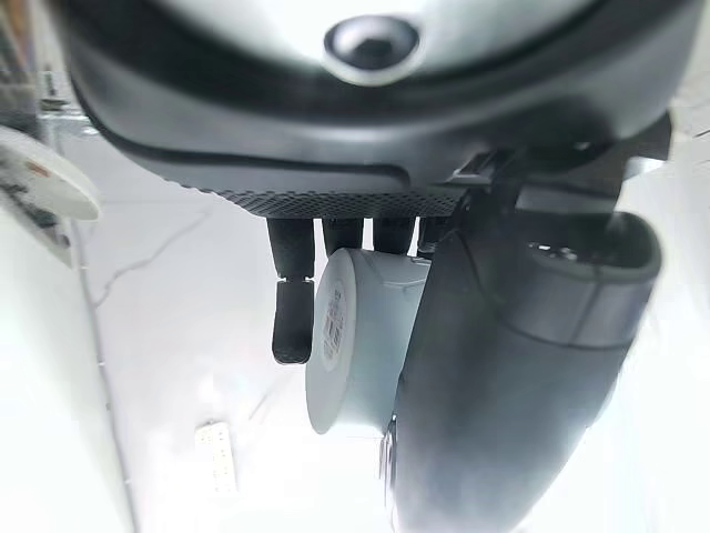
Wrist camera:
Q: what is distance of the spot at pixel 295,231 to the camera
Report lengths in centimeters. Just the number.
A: 13.8
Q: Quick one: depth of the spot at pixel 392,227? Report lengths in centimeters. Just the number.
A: 13.5
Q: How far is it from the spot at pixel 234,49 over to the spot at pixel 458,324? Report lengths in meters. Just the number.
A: 0.060
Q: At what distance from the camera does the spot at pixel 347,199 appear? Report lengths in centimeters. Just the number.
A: 9.3
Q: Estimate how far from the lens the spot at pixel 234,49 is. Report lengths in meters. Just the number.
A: 0.048
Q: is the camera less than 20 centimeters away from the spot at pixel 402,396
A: Yes
